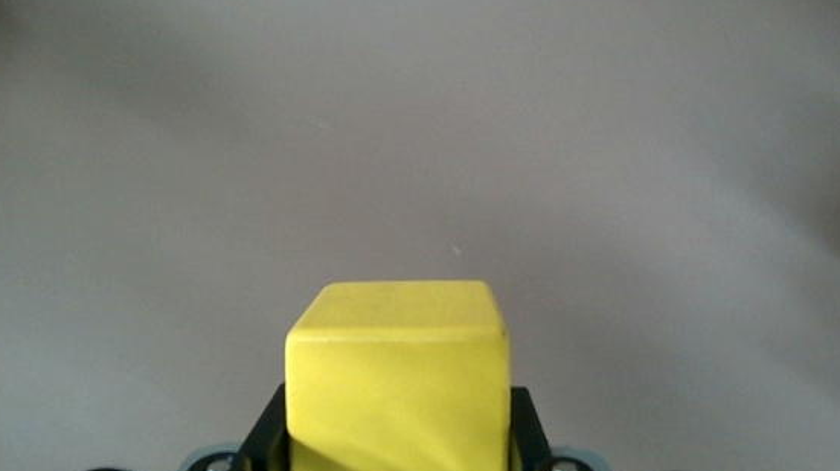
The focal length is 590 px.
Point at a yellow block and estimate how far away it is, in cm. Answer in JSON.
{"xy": [398, 377], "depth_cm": 13.0}
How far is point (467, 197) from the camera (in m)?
0.482
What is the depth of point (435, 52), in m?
0.458
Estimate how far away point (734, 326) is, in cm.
49.1
